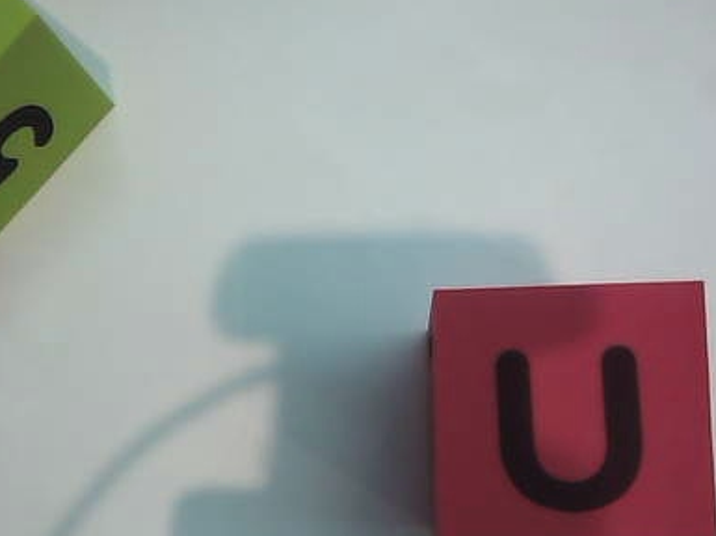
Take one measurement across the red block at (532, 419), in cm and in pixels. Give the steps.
Real size ≈ 5.1 cm
Endpoints: (434, 423), (709, 414)
Size in the image = √((709 − 434)² + (423 − 414)²) = 275 px
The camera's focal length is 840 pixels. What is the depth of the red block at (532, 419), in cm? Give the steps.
Depth = focal length × real size / size in the image = 840 × 5.1 / 275 = 15.6 cm
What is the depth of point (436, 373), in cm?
16.7
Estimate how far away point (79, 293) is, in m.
0.232
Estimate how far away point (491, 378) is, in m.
0.165
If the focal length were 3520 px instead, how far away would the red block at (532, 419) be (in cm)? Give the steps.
Depth = focal length × real size / size in the image = 3520 × 5.1 / 275 = 65.3 cm
